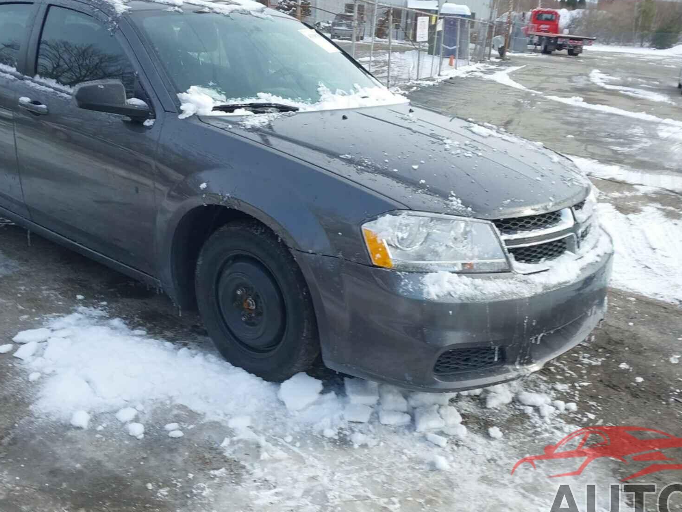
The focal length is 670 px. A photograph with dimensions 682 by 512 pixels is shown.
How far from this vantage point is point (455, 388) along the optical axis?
278 centimetres

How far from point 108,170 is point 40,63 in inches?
37.7

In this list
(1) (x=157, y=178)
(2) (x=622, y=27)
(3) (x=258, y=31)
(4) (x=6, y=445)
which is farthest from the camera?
(2) (x=622, y=27)

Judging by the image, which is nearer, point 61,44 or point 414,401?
point 414,401

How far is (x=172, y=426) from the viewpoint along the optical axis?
9.49 feet

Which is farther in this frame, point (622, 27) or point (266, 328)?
point (622, 27)

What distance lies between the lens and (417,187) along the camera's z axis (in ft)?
9.32

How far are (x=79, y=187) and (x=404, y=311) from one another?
2070 millimetres

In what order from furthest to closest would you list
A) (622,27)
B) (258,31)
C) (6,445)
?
(622,27) → (258,31) → (6,445)

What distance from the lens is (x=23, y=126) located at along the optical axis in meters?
3.93

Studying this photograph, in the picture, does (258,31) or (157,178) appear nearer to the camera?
(157,178)

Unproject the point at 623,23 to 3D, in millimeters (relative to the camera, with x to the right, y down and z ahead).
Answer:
(26157, -21505, 63031)

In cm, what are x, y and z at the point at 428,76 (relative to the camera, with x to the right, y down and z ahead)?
(247, -504, 1902)

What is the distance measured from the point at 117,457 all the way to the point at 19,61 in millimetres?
2598

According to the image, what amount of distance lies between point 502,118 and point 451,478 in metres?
10.4

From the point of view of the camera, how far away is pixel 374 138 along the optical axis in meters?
3.28

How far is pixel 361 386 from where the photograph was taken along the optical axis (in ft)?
10.6

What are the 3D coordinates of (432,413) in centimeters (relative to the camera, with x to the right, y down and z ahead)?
(42, 72, 309)

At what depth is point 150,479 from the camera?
2.59 meters

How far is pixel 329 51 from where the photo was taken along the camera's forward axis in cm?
440

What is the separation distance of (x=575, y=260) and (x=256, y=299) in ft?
4.84

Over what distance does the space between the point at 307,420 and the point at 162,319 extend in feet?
4.26

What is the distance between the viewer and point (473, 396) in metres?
3.31
